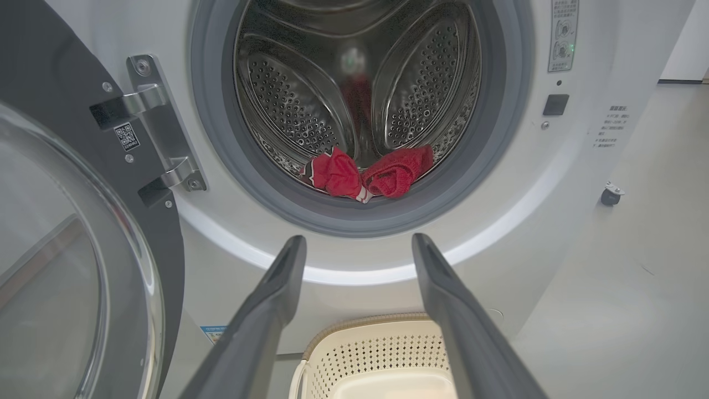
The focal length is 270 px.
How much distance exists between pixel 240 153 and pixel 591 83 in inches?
13.44

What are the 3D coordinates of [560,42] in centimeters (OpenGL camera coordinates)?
(17.9, 13.1, -22.8)

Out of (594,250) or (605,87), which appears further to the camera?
(594,250)

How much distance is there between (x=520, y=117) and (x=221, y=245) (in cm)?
35.3

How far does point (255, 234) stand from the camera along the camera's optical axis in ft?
1.119

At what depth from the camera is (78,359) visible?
186 millimetres

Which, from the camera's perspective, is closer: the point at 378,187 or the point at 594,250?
the point at 378,187

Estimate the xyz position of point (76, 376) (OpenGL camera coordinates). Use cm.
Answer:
(-19.9, -13.1, -18.3)

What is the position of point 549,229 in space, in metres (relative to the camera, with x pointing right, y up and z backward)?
(0.239, -0.043, -0.328)

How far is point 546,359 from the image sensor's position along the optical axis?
0.464m

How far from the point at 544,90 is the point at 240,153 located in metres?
0.302

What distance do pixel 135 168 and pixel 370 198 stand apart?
0.840ft

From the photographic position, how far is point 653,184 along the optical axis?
93.0cm

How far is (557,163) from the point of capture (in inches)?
11.26

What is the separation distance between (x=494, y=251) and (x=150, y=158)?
1.256ft

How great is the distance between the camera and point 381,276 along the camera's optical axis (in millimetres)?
373

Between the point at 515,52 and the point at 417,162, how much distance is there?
16.8 centimetres

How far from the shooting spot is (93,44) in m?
0.209

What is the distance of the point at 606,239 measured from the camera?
712 mm

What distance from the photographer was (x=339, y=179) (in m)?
0.372

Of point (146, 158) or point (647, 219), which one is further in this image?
point (647, 219)

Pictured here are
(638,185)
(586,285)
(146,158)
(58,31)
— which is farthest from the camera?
(638,185)

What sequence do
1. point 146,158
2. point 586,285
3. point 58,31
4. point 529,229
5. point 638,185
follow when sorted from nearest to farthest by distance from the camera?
point 58,31, point 146,158, point 529,229, point 586,285, point 638,185
